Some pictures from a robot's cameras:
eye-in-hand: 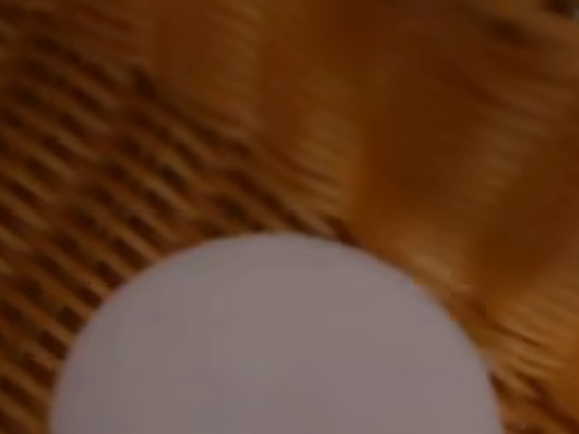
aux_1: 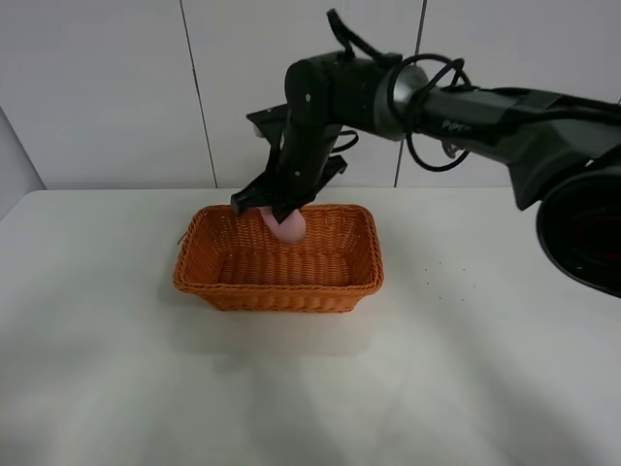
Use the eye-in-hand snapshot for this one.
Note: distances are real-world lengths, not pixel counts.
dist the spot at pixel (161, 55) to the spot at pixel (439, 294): 7 centimeters
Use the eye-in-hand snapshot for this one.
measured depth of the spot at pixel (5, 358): 25 centimeters
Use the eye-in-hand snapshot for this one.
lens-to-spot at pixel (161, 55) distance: 25 centimeters
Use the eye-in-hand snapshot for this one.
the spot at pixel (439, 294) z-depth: 25 centimeters
